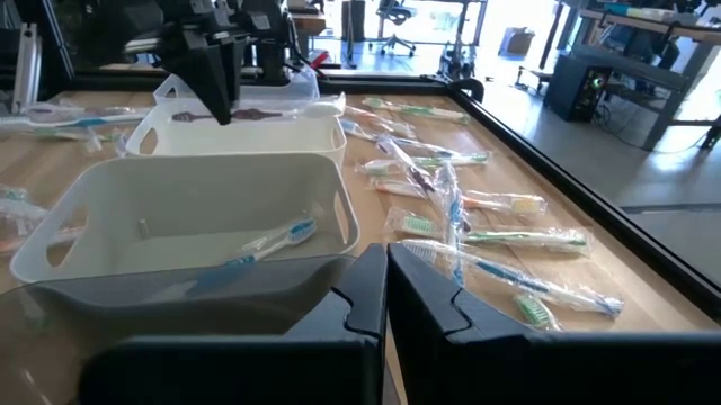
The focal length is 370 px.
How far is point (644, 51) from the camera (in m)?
3.00
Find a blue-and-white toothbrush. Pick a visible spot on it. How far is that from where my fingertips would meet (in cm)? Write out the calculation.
Where the fingertips would meet: at (393, 262), depth: about 10.9 cm
Blue-and-white toothbrush: at (581, 302), depth: about 30.1 cm
Forward = object depth - fingertip depth = 30.1 - 10.9 = 19.2 cm
Right of the fingertips: about 17.4 cm
Down from the fingertips: about 6.6 cm
Straight-line distance = sqrt(forward^2 + right^2 + down^2) = sqrt(19.2^2 + 17.4^2 + 6.6^2) = 26.7 cm
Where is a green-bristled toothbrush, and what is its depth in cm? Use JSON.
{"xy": [426, 111], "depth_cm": 66.9}
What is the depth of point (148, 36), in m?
0.27
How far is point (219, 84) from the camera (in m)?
0.34
